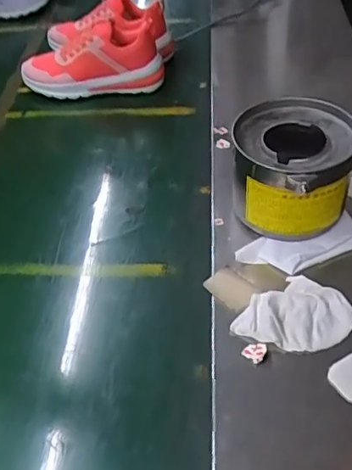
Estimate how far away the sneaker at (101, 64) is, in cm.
88.6
